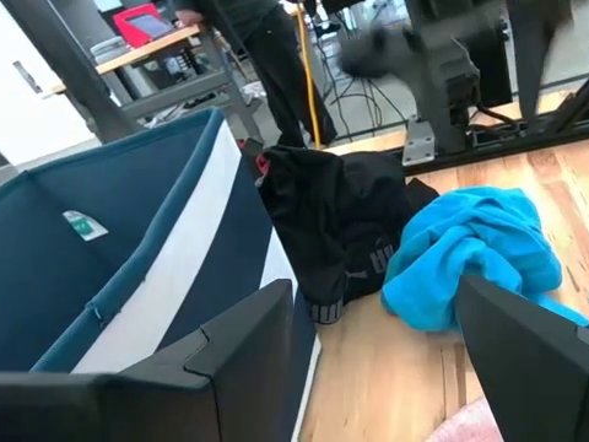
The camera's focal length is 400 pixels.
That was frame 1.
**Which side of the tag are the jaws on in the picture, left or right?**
right

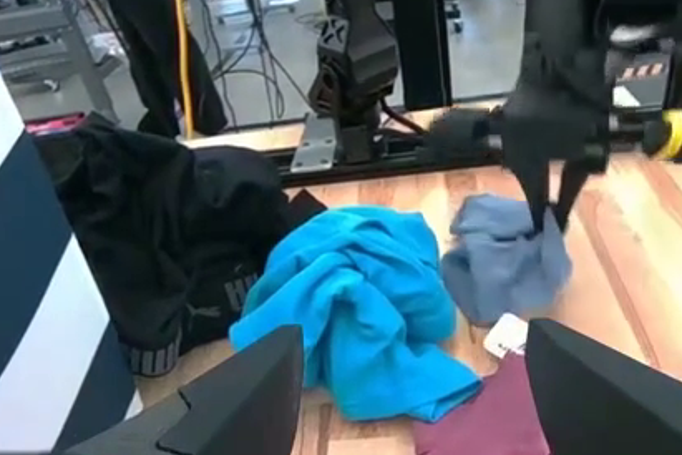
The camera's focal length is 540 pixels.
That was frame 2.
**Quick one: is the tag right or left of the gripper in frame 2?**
right

